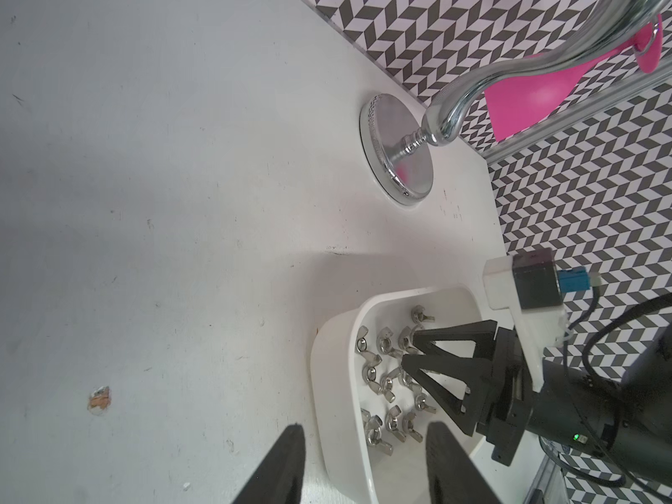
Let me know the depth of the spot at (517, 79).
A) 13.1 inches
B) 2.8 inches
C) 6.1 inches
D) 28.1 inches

A

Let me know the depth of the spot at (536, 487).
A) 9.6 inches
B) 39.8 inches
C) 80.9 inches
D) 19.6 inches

D

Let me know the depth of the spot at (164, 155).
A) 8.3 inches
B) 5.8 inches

A

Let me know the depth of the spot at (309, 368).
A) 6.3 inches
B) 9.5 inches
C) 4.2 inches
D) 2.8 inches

B

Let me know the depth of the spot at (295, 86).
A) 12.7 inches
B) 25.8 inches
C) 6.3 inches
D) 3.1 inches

A

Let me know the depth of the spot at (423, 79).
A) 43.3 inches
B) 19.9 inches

B

